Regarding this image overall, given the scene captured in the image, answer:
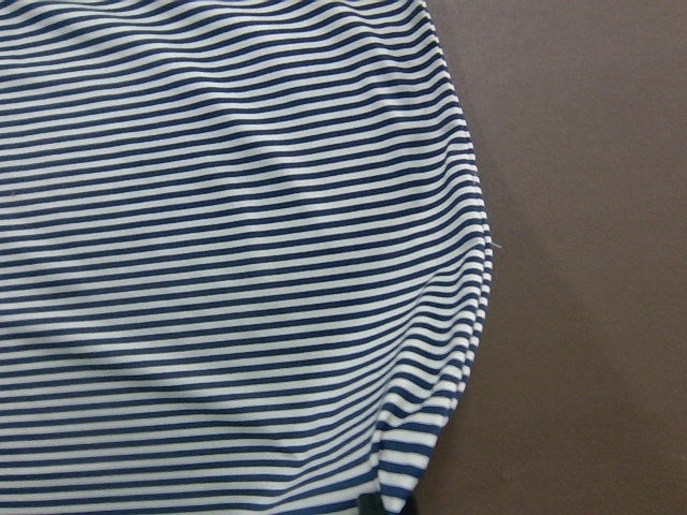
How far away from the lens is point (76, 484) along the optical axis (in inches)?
8.89

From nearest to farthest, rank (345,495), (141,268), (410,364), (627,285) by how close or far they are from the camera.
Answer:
(345,495) → (410,364) → (627,285) → (141,268)

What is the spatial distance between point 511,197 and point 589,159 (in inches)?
1.60

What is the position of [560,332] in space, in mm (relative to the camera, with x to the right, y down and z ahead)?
(98, 34, 224)

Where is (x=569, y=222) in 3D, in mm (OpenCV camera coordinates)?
(104, -15, 230)

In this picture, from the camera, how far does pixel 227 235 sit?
0.813 feet

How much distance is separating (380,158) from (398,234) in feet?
0.133

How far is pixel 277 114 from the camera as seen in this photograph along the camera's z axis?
25.8cm

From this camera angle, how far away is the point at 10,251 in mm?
255

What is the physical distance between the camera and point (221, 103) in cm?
25.7

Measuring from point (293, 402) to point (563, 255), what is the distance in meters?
0.139

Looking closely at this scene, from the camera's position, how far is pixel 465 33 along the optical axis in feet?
0.804

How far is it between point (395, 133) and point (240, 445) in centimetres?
16.4

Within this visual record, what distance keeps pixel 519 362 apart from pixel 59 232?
0.774 feet

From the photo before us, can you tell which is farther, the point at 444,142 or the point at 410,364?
the point at 444,142

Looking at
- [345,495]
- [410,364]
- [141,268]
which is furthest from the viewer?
[141,268]

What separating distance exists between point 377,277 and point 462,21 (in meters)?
0.134

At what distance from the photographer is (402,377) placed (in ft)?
0.640

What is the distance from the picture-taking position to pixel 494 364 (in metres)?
0.225

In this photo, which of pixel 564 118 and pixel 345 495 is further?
pixel 564 118

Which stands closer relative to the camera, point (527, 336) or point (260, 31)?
point (527, 336)

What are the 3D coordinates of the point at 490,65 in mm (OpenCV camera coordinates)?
(71, -93, 242)

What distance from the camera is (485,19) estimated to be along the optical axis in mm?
245
